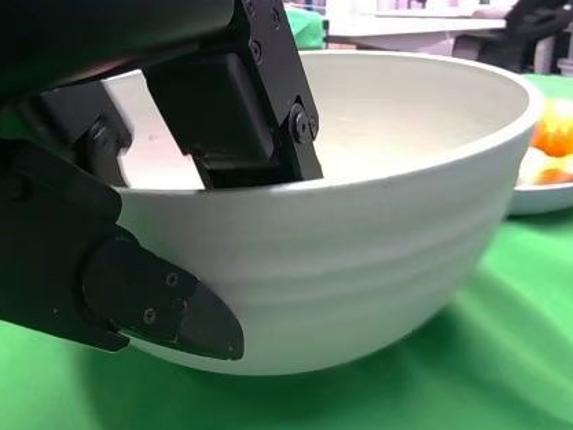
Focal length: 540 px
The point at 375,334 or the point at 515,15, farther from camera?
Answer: point at 515,15
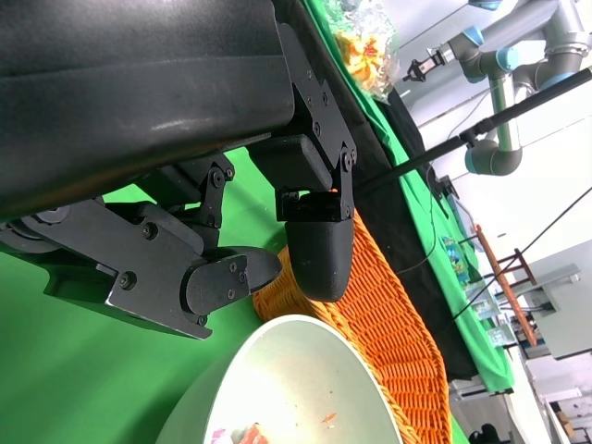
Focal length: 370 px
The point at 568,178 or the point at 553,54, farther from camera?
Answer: point at 568,178
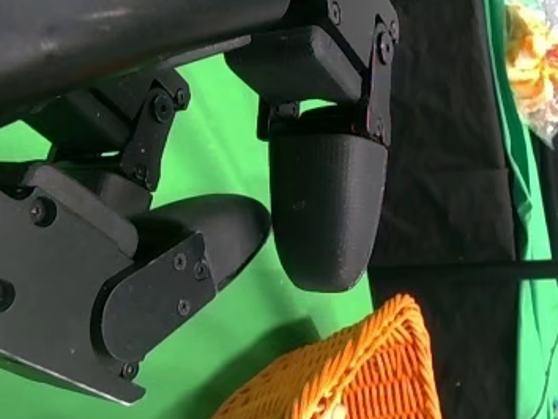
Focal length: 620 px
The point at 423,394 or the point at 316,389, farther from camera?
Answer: point at 423,394
